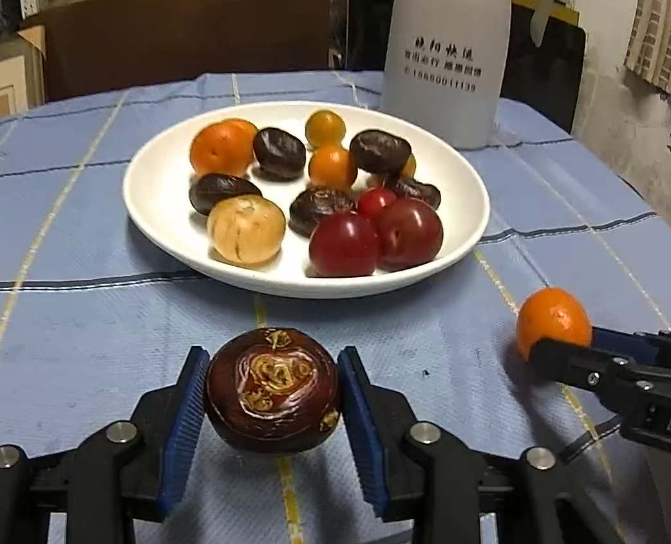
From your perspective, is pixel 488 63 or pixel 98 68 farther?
pixel 98 68

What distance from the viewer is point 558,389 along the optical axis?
0.626 feet

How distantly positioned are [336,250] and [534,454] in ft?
0.474

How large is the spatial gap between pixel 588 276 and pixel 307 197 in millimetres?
229

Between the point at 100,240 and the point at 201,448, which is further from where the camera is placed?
the point at 100,240

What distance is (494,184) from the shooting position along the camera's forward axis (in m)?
0.360

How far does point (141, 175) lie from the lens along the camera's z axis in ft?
0.813

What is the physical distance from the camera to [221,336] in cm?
19.3

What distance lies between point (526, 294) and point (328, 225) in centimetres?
14.6

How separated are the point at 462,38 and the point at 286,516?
1.341 ft

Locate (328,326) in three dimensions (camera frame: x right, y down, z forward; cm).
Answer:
(-0.3, 2.9, 20.8)

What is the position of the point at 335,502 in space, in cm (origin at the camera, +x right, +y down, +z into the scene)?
(0.3, 9.2, 14.0)

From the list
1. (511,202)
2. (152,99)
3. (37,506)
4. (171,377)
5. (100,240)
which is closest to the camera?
(37,506)

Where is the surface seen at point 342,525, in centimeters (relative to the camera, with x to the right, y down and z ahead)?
(0.7, 9.9, 13.3)

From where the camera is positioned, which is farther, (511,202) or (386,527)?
(511,202)

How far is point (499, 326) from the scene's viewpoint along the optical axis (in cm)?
22.3

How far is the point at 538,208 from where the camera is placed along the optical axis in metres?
0.336

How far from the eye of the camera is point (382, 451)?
76mm

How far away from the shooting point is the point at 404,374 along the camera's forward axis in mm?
191

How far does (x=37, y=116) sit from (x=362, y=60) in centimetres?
91.8

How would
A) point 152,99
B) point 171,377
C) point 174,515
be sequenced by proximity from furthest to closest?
point 152,99, point 171,377, point 174,515

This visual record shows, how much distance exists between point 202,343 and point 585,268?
0.287 meters

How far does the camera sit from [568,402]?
0.184 meters
